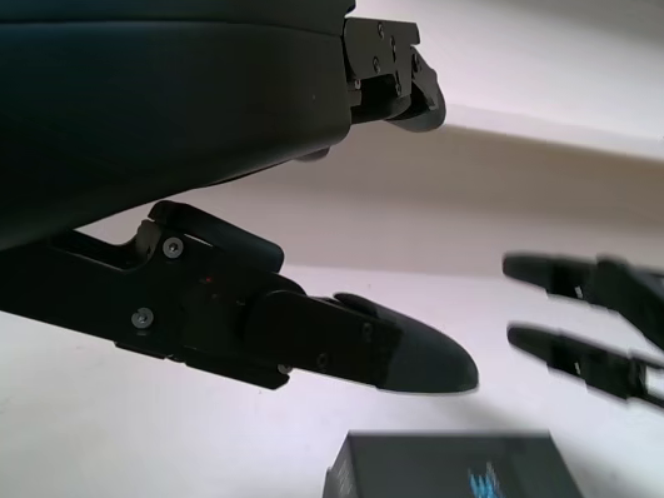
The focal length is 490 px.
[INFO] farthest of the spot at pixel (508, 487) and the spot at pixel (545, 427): spot at pixel (545, 427)
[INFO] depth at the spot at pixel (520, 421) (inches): 14.9
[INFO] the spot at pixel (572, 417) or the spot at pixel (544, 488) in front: spot at pixel (544, 488)
